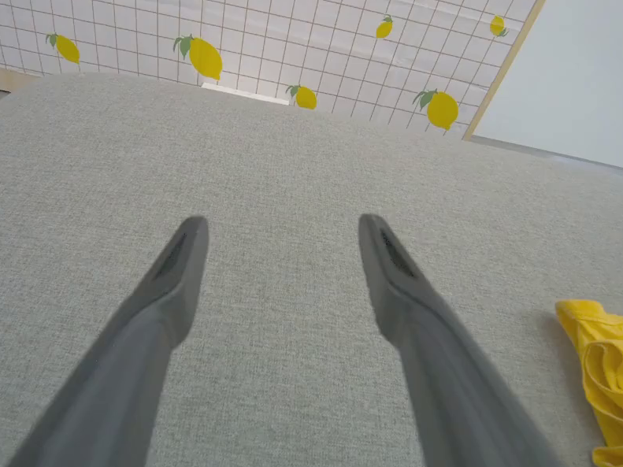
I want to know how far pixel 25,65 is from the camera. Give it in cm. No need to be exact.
86 centimeters
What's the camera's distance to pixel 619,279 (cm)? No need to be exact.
32 centimeters
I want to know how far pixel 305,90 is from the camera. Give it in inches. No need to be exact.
36 inches
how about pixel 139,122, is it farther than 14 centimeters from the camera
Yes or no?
yes
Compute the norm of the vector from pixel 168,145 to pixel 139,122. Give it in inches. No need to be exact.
2 inches
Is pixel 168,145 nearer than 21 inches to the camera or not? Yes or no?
yes
